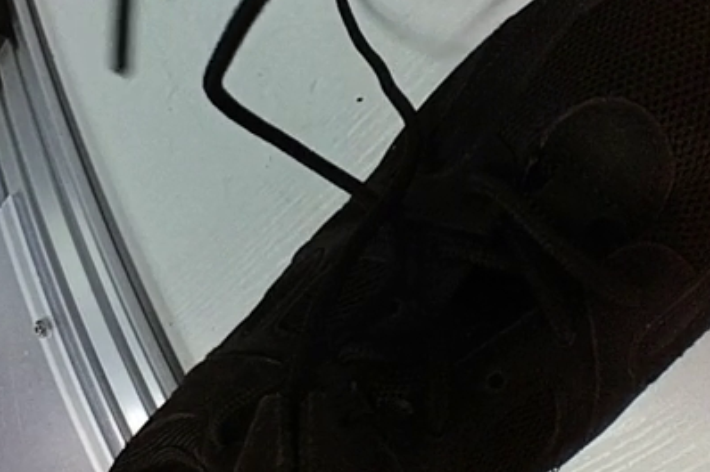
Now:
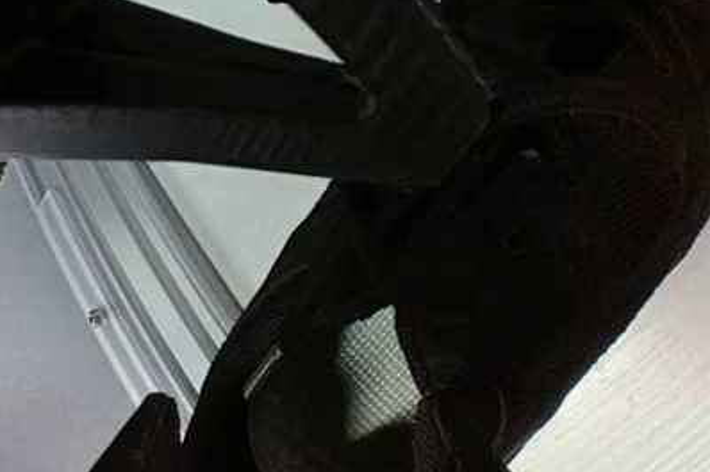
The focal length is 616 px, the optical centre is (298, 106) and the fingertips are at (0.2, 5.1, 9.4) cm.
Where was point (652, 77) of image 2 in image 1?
[548, 346]
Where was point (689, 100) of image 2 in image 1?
[583, 367]
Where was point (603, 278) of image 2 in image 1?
out of view
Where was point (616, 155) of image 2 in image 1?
[490, 412]
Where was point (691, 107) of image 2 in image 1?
[580, 375]
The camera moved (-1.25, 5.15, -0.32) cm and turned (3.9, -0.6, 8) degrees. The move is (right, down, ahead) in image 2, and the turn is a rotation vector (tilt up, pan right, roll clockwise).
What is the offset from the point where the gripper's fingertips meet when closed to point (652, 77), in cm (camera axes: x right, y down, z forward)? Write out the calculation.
In image 1: (548, 346)
Lens distortion: too large to triangulate
Depth by eye: about 10.5 cm
Right of the camera: about 6.8 cm
Down from the camera: about -0.6 cm
From the fingertips = (right, down, depth) - fingertips = (6.8, -0.6, 10.5) - (0.2, 5.1, 9.4) = (6.6, -5.7, 1.1) cm
Would the fingertips close on that exact spot? no
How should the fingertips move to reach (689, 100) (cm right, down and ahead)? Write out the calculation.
In image 1: (583, 367)
Lens distortion: too large to triangulate
Depth by eye: about 10.3 cm
Right of the camera: about 7.6 cm
Down from the camera: about -0.1 cm
From the fingertips = (right, down, depth) - fingertips = (7.6, -0.1, 10.3) - (0.2, 5.1, 9.4) = (7.4, -5.2, 0.9) cm
Would the fingertips close on that exact spot? no
